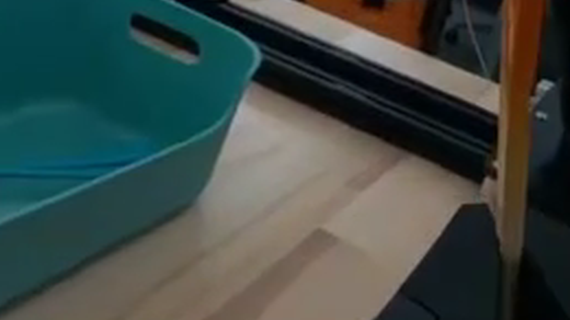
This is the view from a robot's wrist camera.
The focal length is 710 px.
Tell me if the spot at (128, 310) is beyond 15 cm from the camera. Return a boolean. True
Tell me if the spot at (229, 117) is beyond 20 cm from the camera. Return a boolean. True
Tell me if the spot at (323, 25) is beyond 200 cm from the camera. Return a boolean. False
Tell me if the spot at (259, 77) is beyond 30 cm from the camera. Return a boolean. True
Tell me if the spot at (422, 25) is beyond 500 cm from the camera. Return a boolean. False
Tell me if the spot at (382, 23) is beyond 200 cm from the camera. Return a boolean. True
